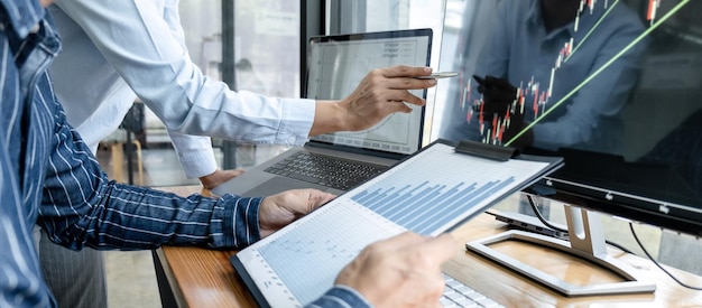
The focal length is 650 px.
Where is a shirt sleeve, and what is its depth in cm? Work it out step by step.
Position in the image: (130, 206)
Edge pixels: (45, 186), (258, 238)
Size in pixels = √((258 − 45)² + (238 − 186)²) = 219 px
Physical size ≈ 28.6 cm
Distance from the camera = focal length × physical size / size in pixels = 650 × 28.6 / 219 = 84.9 cm
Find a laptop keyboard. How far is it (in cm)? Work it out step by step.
Position in the image: (325, 170)
Edge pixels: (266, 168), (385, 169)
Size in pixels = √((385 − 266)² + (169 − 168)²) = 119 px
Physical size ≈ 19.8 cm
Distance from the camera = focal length × physical size / size in pixels = 650 × 19.8 / 119 = 108.2 cm
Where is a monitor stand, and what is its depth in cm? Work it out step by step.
Position in the image: (578, 248)
Edge pixels: (468, 243), (654, 283)
Size in pixels = √((654 − 468)² + (283 − 243)²) = 190 px
Physical size ≈ 23.5 cm
Distance from the camera = focal length × physical size / size in pixels = 650 × 23.5 / 190 = 80.4 cm
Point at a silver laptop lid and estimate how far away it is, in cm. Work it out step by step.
Position in the image: (349, 72)
Edge pixels: (349, 35), (397, 156)
Size in pixels = √((397 − 349)² + (156 − 35)²) = 130 px
Physical size ≈ 23.0 cm
Distance from the camera = focal length × physical size / size in pixels = 650 × 23.0 / 130 = 115.0 cm
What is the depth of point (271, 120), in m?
0.96
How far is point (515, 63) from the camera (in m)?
0.81
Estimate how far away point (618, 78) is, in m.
0.71
